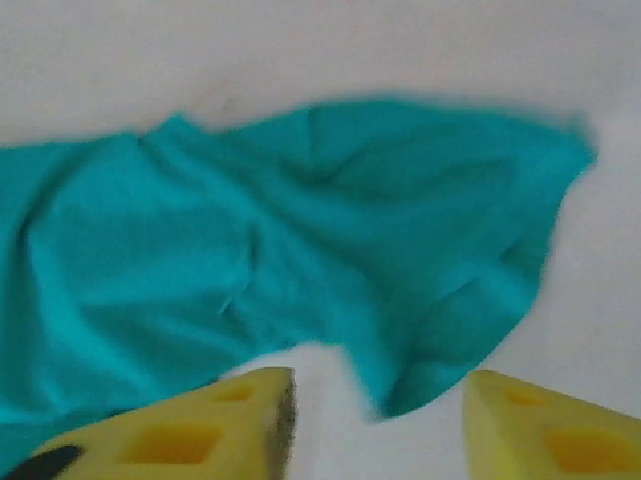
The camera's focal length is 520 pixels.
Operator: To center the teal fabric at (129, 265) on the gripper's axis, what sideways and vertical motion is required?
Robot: It's 112 millimeters to the left and 56 millimeters down.
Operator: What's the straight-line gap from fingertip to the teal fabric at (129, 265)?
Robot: My estimate: 177 millimeters.
